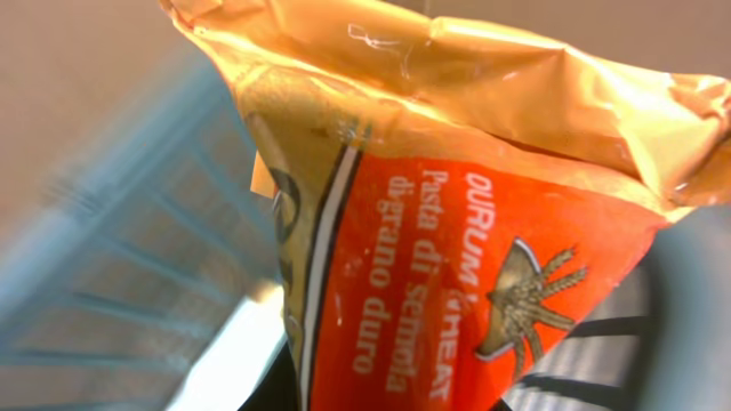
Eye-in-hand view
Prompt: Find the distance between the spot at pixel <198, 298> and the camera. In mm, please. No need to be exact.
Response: 320mm

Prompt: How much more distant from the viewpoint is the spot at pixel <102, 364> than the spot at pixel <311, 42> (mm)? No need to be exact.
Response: 151mm

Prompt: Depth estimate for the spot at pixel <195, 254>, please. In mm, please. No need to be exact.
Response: 290mm

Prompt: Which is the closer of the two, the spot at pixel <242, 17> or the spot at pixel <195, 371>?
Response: the spot at pixel <242, 17>

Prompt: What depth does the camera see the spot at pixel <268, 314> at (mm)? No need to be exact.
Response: 373mm

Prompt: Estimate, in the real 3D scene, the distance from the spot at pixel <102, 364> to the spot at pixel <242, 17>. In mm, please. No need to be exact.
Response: 273mm

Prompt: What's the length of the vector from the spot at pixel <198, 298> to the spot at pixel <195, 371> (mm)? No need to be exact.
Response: 91mm

